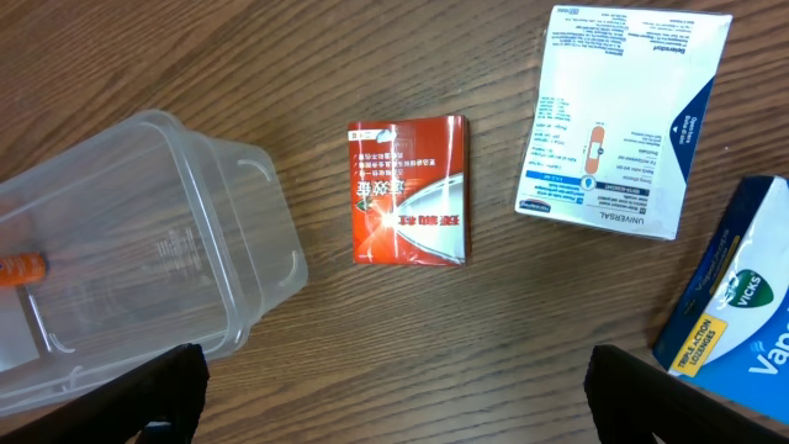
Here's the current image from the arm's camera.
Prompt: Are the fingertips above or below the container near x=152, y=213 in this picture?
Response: Below.

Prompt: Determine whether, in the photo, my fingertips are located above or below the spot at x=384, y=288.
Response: Below.

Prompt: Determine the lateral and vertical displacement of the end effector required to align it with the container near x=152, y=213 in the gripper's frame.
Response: Left by 7.9 inches / down by 2.4 inches.

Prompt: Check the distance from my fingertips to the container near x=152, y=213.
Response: 12.3 inches.

